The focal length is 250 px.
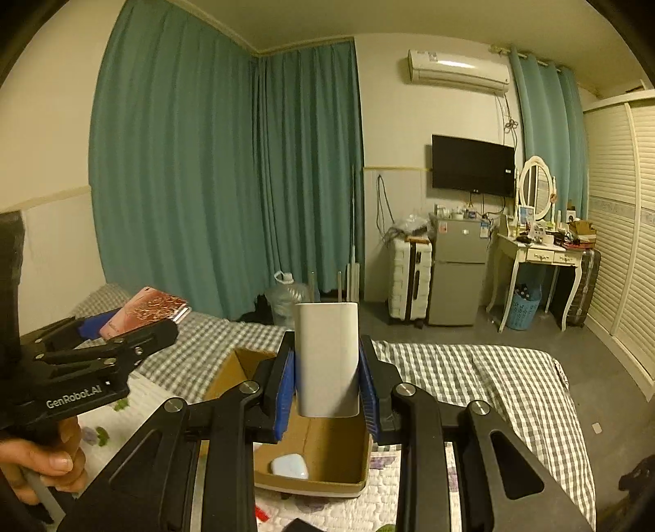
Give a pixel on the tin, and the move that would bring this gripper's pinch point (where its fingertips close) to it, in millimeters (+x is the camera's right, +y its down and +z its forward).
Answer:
(143, 311), offset (-141, -8, 26)

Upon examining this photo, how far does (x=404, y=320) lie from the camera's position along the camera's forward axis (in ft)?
5.791

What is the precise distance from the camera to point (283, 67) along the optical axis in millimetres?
1706

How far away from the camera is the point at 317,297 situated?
6.805 feet

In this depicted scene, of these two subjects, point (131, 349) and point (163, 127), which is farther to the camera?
point (163, 127)

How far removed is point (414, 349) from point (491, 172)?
5.789ft

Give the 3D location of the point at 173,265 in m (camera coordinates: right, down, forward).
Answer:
(-0.860, -0.048, 1.233)

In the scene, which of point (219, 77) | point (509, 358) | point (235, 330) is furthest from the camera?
point (219, 77)

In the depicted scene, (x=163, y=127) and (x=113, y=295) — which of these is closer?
(x=113, y=295)

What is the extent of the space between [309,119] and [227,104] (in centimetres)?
71.2

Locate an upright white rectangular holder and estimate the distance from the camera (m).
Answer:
[326,356], 0.094 m

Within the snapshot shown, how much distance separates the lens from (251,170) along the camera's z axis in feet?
6.334

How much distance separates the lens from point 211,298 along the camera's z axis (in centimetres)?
153.2

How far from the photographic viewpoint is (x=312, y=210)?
212.3 cm

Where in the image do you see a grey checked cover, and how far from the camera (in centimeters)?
(471, 377), 39.7 centimeters

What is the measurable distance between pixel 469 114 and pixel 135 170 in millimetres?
2275

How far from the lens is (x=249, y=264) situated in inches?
78.92

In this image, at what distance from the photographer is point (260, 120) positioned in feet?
6.114

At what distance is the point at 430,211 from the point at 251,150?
5.098 ft

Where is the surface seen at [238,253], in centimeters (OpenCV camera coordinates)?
(-67.1, -15.8, 184.1)
